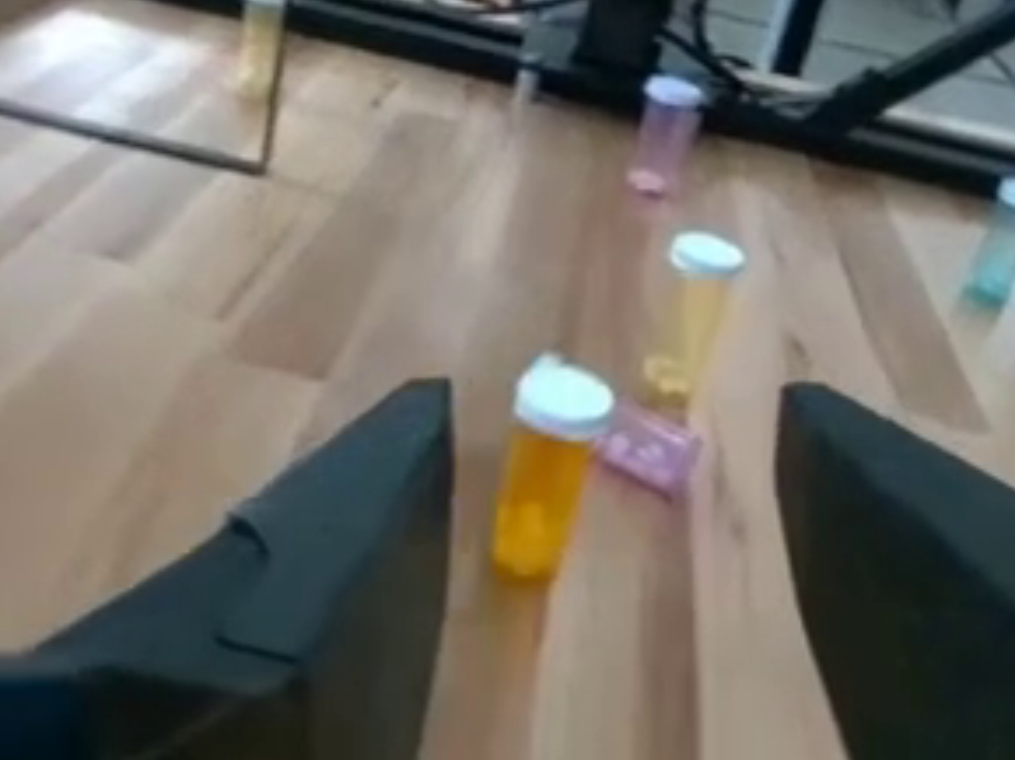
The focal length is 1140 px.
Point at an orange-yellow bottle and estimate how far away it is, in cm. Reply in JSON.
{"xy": [568, 404], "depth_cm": 31.5}
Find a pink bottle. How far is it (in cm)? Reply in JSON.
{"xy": [670, 92], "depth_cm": 61.7}
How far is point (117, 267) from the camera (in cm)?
44.7
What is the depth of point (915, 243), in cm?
66.1
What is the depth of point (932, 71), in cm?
72.6
